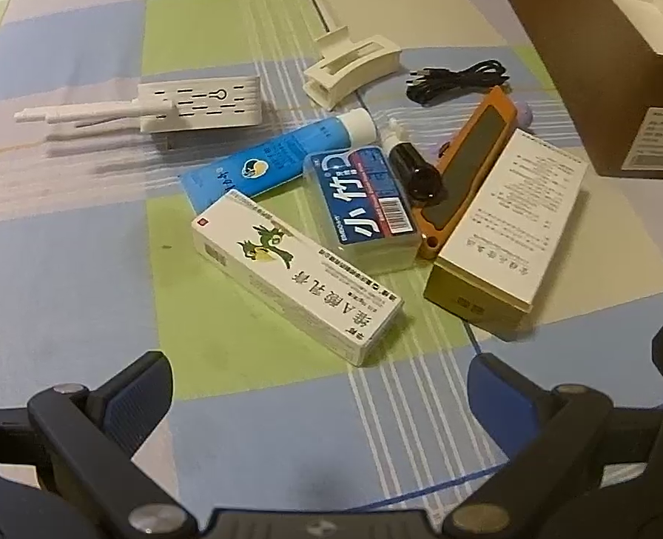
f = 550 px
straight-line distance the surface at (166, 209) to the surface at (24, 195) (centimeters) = 11
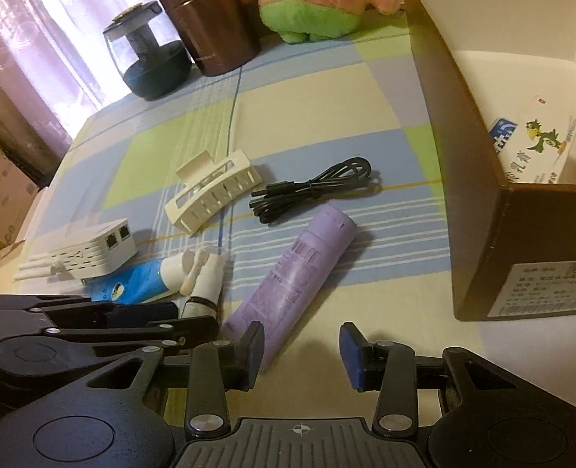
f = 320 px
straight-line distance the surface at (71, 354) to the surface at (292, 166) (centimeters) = 23
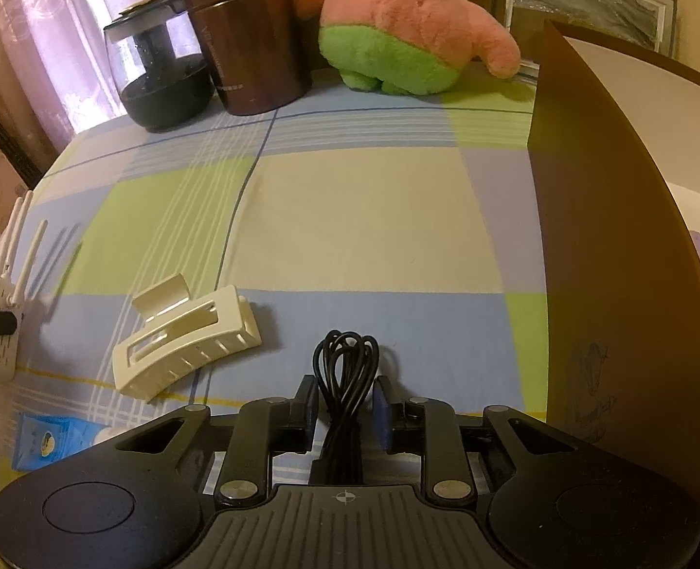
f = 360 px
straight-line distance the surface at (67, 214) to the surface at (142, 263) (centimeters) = 18
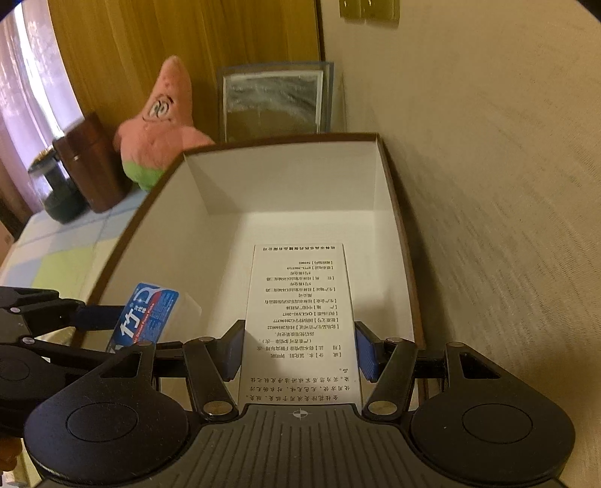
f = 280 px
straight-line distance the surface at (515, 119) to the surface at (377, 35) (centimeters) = 20
